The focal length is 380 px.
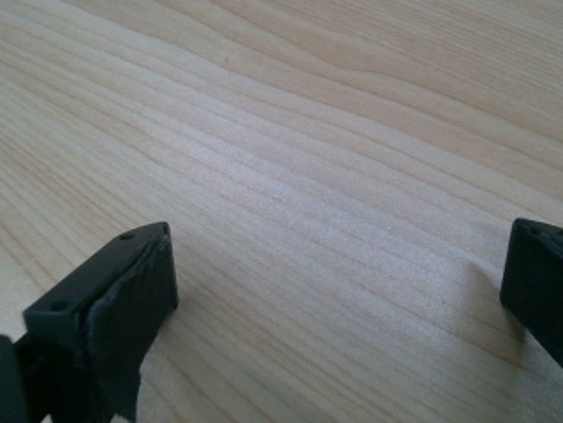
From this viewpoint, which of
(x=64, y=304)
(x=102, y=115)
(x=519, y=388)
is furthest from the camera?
(x=102, y=115)

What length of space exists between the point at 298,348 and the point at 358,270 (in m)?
0.026

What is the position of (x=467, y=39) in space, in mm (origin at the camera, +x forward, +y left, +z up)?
(146, -73, 68)

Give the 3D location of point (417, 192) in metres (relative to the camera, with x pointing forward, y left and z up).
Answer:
(0.116, -0.042, 0.006)

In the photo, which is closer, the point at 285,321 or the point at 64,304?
the point at 64,304

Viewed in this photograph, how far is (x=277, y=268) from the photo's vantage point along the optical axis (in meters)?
0.107

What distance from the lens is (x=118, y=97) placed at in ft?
0.455

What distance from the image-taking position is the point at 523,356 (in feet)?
0.304

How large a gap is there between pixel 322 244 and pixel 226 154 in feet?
0.143

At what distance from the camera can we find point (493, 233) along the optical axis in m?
0.108

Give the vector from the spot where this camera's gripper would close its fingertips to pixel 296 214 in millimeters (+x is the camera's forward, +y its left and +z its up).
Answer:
(3, 12, 6)

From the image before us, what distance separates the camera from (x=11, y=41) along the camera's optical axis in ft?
0.509

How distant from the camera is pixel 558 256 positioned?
0.067 metres

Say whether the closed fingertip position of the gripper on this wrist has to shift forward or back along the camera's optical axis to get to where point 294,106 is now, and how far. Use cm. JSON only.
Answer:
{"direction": "forward", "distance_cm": 2.2}

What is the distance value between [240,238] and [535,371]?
84 millimetres

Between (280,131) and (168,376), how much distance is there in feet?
0.261

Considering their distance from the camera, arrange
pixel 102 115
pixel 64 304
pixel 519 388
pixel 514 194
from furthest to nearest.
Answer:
pixel 102 115, pixel 514 194, pixel 519 388, pixel 64 304

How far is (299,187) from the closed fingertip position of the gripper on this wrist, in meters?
0.019

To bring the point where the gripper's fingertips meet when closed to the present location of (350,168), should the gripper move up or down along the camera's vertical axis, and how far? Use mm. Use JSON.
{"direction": "up", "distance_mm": 20}

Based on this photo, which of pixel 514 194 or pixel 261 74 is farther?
pixel 261 74

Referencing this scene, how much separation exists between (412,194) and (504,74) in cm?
6.6

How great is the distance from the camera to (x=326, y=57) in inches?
5.67

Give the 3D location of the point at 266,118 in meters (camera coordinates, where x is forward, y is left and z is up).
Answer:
(0.131, 0.005, 0.031)

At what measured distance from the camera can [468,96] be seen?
132 mm

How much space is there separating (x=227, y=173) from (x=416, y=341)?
0.239ft

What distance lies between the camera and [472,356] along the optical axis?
93mm

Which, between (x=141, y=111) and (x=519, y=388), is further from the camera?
(x=141, y=111)
